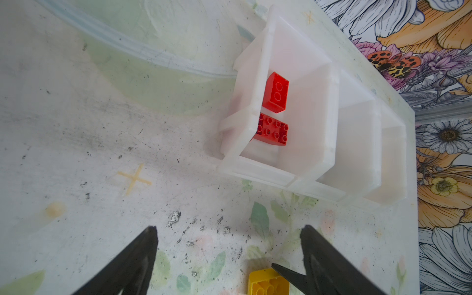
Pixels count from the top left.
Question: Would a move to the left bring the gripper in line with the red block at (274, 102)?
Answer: Nope.

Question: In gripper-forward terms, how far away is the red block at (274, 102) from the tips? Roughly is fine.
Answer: Approximately 0.19 metres.

